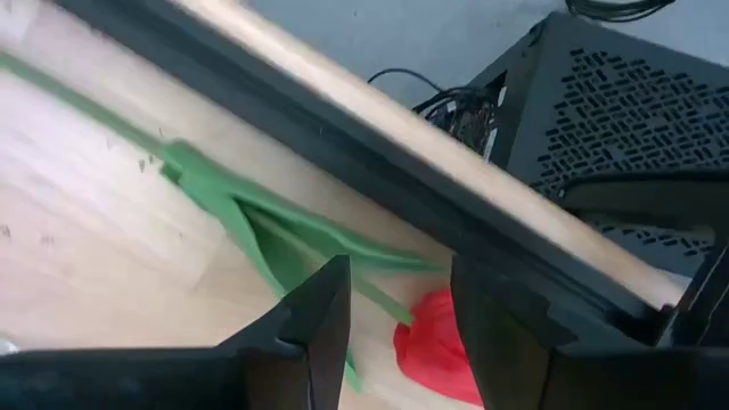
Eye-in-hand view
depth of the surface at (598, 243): 0.122m
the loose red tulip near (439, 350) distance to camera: 0.117m
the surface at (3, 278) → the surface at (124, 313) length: 0.041m
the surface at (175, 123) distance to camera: 0.124m
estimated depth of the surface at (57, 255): 0.125m
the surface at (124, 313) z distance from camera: 0.127m
